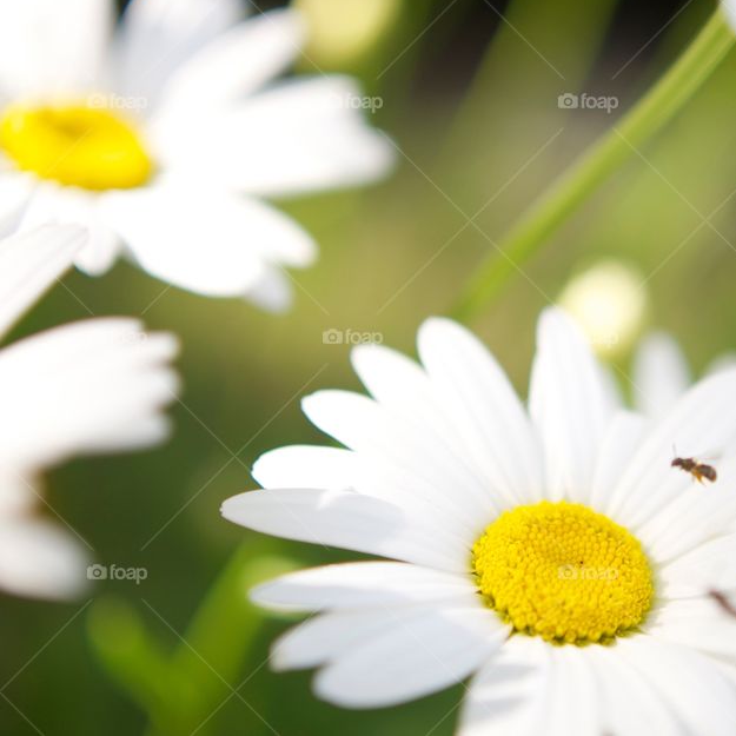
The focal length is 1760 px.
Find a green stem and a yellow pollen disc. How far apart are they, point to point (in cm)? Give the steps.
Green stem: pixel (601, 161), depth ≈ 16.3 cm
Yellow pollen disc: pixel (563, 572), depth ≈ 14.6 cm
Gap across the image ≈ 3.6 cm
Depth gap = 16.3 − 14.6 = 1.7 cm
Total distance = √(gap across the image² + depth gap²) = √(3.6² + 1.7²) = 4.0 cm
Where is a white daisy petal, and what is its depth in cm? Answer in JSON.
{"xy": [345, 524], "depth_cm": 13.7}
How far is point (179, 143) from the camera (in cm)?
18.6
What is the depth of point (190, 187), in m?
0.18
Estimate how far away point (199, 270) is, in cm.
16.0
